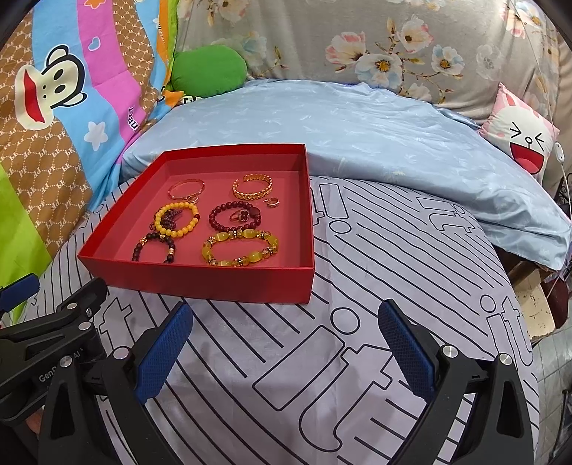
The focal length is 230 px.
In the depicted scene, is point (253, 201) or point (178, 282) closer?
point (178, 282)

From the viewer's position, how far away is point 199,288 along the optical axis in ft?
0.597

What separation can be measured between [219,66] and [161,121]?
0.450m

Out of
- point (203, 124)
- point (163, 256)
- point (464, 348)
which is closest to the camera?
point (464, 348)

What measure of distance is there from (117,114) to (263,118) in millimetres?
343

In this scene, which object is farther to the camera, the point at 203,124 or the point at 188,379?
the point at 203,124

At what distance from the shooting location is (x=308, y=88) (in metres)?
0.828

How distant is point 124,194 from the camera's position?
0.813 ft

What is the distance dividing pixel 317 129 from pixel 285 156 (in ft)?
0.461

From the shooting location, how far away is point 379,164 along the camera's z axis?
0.334 meters

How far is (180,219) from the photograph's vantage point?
0.280 meters

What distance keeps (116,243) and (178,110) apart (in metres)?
0.584

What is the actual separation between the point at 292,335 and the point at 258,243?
0.109 meters

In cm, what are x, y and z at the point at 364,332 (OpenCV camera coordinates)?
(6.5, 8.3, 17.1)

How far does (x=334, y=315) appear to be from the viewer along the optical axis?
0.605ft

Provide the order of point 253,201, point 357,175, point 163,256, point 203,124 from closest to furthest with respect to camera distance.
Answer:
point 163,256 → point 253,201 → point 357,175 → point 203,124

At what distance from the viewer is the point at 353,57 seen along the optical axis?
2.561 ft

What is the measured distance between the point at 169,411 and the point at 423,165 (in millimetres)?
476

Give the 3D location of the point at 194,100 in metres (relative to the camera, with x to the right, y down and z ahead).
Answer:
(-0.354, -0.512, 0.738)

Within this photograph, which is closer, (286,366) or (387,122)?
(286,366)

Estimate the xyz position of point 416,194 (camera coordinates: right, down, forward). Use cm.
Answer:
(21.2, -6.3, 32.8)

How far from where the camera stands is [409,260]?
8.92 inches

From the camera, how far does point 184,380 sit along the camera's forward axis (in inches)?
5.49
